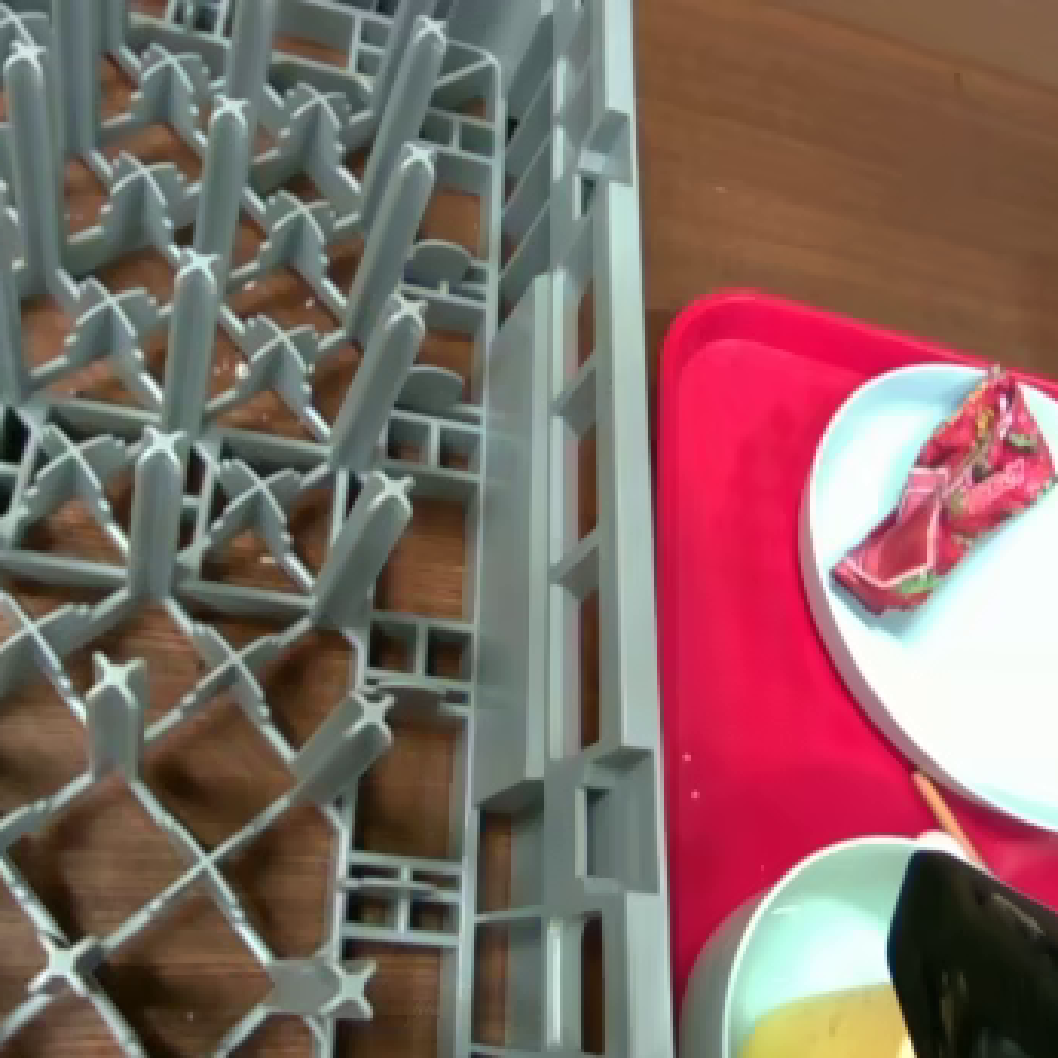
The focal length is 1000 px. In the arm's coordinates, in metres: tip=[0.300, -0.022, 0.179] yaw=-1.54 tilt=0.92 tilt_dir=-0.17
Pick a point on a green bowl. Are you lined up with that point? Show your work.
Green bowl: at (814, 949)
Where the gripper would land, going straight down: (230, 971)
Error right in the picture: about 0.153 m
Error up in the picture: about 0.007 m
Picture right, in the arm's axes = (cos(yaw), sin(yaw)) = (cos(-1.54), sin(-1.54)) = (0.031, -1.000)
Picture up, in the arm's axes = (-sin(yaw), cos(yaw)) = (1.000, 0.031)
Move = error right * picture right + error up * picture up = 0.153 * (0.031, -1.000) + 0.007 * (1.000, 0.031) = (0.012, -0.153) m
Target = tip + move = (0.300, -0.022) + (0.012, -0.153) = (0.312, -0.175) m
Length of the move = sqrt(0.012^2 + (-0.153)^2) = 0.153 m
Lined up (within 0.02 m)? 0.153 >= 0.02, so no
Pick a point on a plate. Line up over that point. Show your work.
Plate: at (1053, 640)
Where the gripper would land, going straight down: (230, 971)
Error right in the picture: about 0.303 m
Error up in the picture: about 0.122 m
Picture right, in the arm's axes = (cos(yaw), sin(yaw)) = (cos(-1.54), sin(-1.54)) = (0.031, -1.000)
Picture up, in the arm's axes = (-sin(yaw), cos(yaw)) = (1.000, 0.031)
Move = error right * picture right + error up * picture up = 0.303 * (0.031, -1.000) + 0.122 * (1.000, 0.031) = (0.131, -0.299) m
Target = tip + move = (0.300, -0.022) + (0.131, -0.299) = (0.431, -0.321) m
Length of the move = sqrt(0.131^2 + (-0.299)^2) = 0.326 m
Lined up before the move (within 0.02 m)? 0.326 >= 0.02, so no
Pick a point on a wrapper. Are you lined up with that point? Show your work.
Wrapper: at (952, 499)
Where the gripper would land, going straight down: (230, 971)
Error right in the picture: about 0.255 m
Error up in the picture: about 0.168 m
Picture right, in the arm's axes = (cos(yaw), sin(yaw)) = (cos(-1.54), sin(-1.54)) = (0.031, -1.000)
Picture up, in the arm's axes = (-sin(yaw), cos(yaw)) = (1.000, 0.031)
Move = error right * picture right + error up * picture up = 0.255 * (0.031, -1.000) + 0.168 * (1.000, 0.031) = (0.176, -0.250) m
Target = tip + move = (0.300, -0.022) + (0.176, -0.250) = (0.476, -0.272) m
Length of the move = sqrt(0.176^2 + (-0.250)^2) = 0.306 m
Lined up (within 0.02 m)? 0.306 >= 0.02, so no
